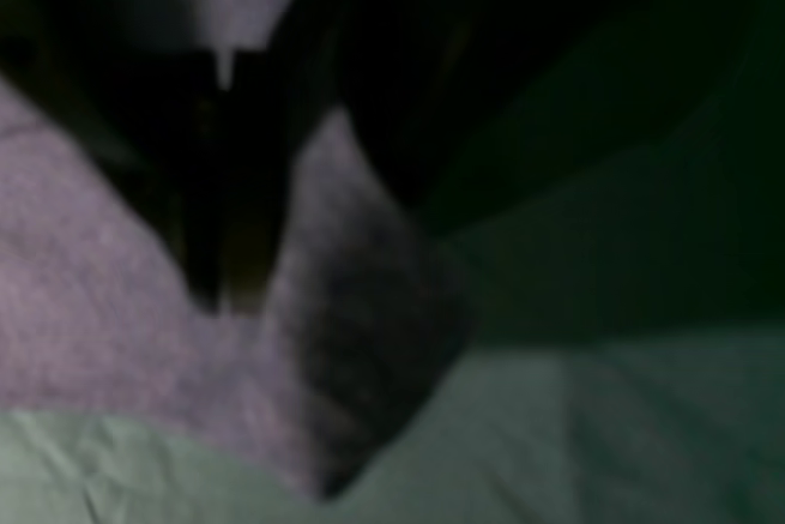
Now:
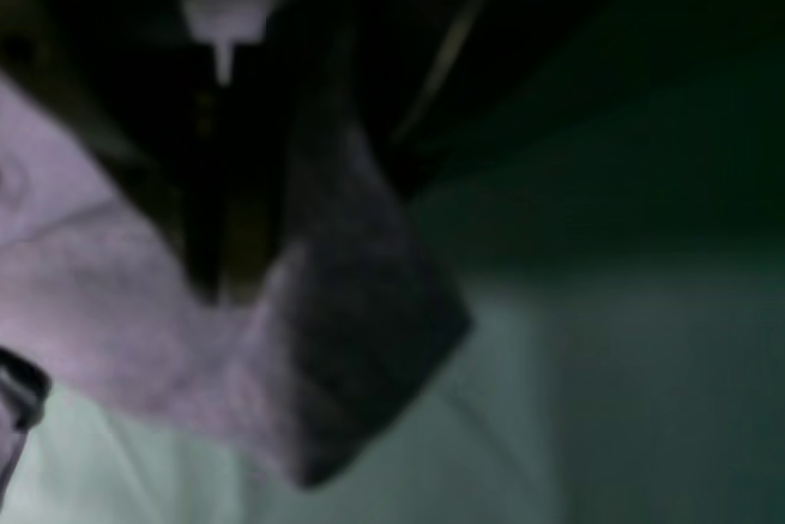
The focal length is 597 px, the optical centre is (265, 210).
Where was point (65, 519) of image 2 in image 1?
out of view
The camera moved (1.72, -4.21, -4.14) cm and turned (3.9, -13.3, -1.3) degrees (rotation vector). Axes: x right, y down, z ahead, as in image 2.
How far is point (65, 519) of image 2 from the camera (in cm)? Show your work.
Same point in image 1: out of view, so can't triangulate
Depth by eye ~ 38.5 cm
